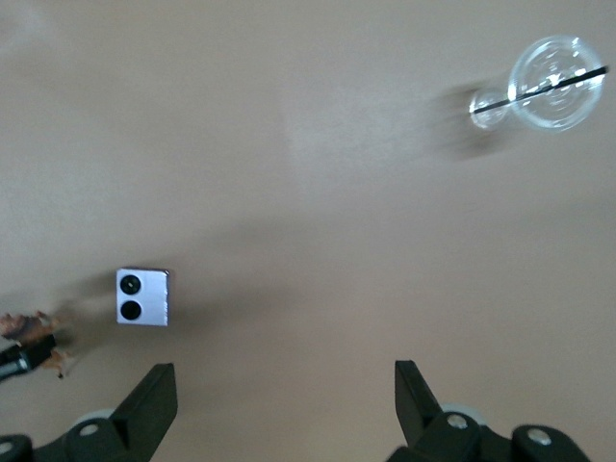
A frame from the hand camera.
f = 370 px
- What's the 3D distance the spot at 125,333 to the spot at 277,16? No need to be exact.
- 52 centimeters.
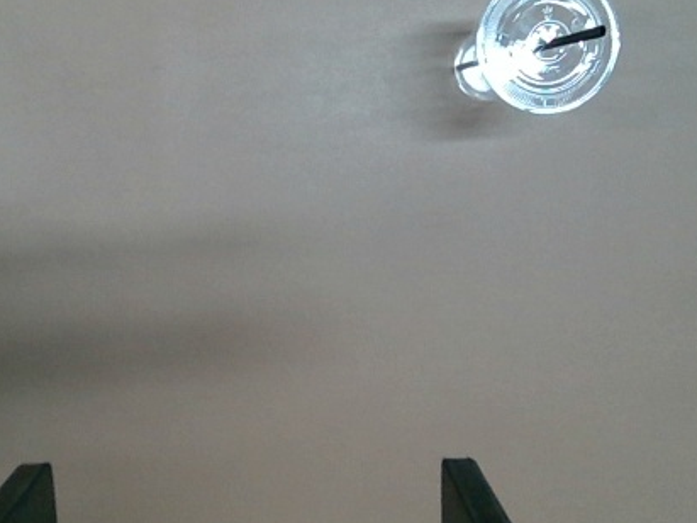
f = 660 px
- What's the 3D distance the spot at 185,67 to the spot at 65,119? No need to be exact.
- 12 centimeters.
